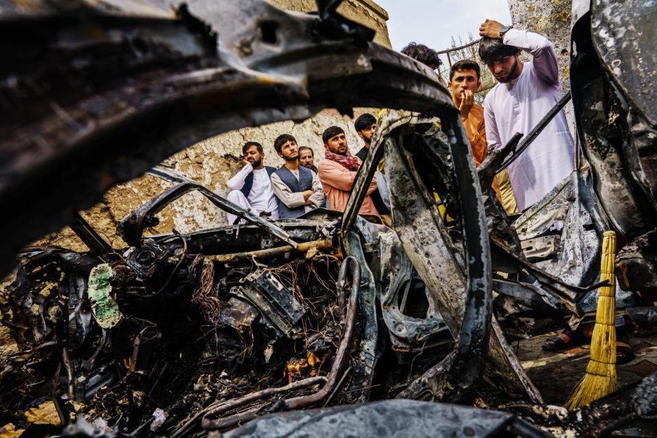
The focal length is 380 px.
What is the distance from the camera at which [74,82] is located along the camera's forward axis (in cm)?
49

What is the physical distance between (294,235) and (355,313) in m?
1.02

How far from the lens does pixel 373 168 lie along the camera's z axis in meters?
2.32

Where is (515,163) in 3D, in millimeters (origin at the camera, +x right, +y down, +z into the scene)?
(2000, -596, 4023)

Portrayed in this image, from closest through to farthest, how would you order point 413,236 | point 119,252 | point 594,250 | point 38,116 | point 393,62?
point 38,116, point 393,62, point 413,236, point 594,250, point 119,252

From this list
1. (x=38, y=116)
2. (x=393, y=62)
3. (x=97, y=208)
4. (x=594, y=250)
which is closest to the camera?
(x=38, y=116)

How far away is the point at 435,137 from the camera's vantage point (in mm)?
1932

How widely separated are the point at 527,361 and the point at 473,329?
1.50m

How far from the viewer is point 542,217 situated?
3.45 m

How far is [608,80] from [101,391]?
394 centimetres

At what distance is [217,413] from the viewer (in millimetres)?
2395

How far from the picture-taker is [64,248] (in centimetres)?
321

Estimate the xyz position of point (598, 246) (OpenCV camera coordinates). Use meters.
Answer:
(2.04, 0.20, 2.85)

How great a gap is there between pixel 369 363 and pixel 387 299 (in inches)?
18.5

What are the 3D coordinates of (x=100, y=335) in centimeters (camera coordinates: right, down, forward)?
(-190, 97, 314)

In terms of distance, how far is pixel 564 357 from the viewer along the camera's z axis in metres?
2.69

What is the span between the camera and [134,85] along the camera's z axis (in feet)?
1.81

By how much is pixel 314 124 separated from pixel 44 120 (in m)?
8.82

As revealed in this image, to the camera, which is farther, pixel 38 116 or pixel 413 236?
pixel 413 236

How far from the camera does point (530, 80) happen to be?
13.1 feet

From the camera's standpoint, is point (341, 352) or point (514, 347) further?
point (514, 347)

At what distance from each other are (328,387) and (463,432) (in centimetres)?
150

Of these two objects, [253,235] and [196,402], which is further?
[253,235]
